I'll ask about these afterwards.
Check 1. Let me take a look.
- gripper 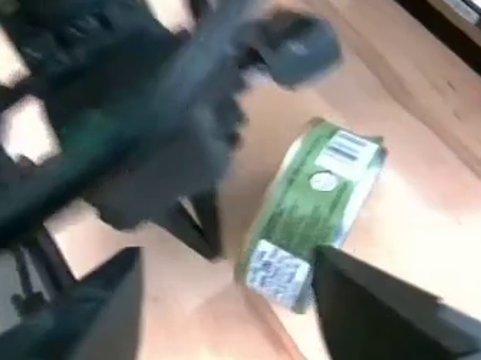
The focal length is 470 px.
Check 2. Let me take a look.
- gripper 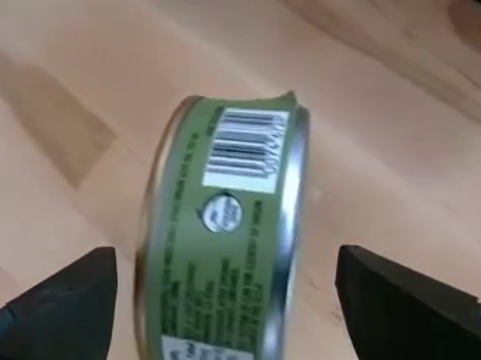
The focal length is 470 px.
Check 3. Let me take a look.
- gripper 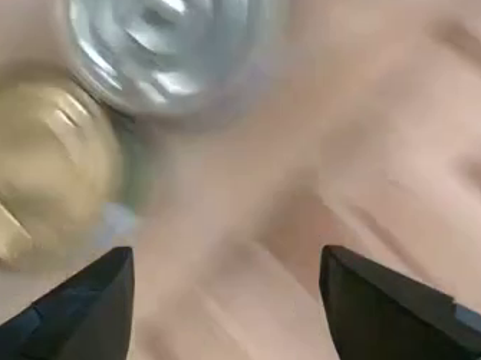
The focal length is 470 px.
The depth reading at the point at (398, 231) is 23.8 centimetres.
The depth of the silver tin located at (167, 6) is 17.3 centimetres.
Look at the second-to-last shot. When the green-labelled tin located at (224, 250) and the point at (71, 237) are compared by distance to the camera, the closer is the green-labelled tin located at (224, 250).
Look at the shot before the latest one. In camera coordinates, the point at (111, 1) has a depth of 20.4 centimetres.
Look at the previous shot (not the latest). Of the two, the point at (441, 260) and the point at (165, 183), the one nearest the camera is the point at (165, 183).
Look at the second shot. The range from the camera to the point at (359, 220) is 17.8 centimetres.
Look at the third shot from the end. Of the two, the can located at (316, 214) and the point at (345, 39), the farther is the point at (345, 39).
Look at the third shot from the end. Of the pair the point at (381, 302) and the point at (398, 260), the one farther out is the point at (398, 260).
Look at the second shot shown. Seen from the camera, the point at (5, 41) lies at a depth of 21.2 centimetres.
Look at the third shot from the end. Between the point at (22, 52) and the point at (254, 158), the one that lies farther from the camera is the point at (254, 158).
